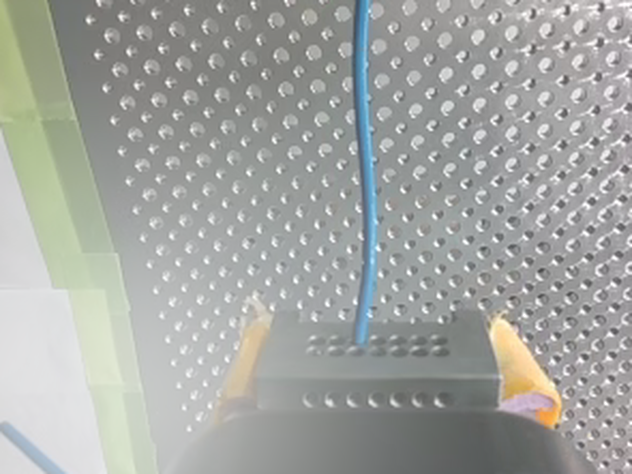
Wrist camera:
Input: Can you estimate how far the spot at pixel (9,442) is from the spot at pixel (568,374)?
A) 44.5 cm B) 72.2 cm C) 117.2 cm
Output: A) 44.5 cm
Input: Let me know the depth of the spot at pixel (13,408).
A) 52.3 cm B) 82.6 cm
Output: A) 52.3 cm
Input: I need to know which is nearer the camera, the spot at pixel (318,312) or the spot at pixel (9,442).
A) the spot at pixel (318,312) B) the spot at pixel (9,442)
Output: A) the spot at pixel (318,312)
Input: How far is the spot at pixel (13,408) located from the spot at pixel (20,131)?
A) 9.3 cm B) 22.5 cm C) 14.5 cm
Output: B) 22.5 cm
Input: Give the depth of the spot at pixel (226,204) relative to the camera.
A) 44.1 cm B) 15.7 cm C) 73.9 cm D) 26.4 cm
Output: A) 44.1 cm
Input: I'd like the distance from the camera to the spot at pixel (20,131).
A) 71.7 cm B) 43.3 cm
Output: B) 43.3 cm
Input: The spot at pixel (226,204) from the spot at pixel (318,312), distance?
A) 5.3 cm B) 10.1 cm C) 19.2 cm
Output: B) 10.1 cm
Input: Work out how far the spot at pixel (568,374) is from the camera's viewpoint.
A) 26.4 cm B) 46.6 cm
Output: B) 46.6 cm
